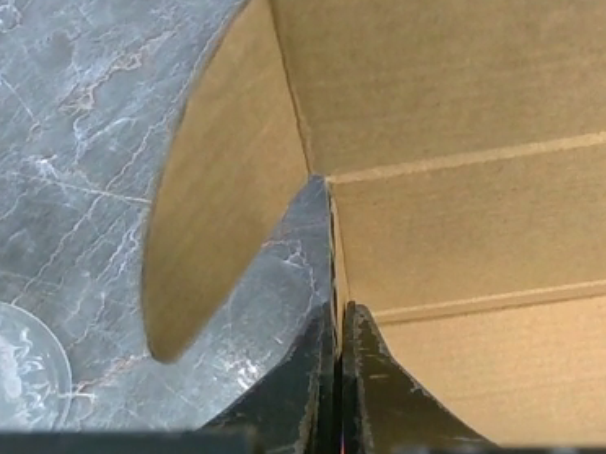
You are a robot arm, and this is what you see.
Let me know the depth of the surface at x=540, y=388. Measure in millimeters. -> 208
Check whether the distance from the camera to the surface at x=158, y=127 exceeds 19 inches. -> no
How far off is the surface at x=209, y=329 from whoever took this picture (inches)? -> 9.7
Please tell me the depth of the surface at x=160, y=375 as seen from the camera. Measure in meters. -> 0.247
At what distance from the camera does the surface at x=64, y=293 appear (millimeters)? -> 250
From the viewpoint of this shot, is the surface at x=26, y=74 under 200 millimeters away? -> no
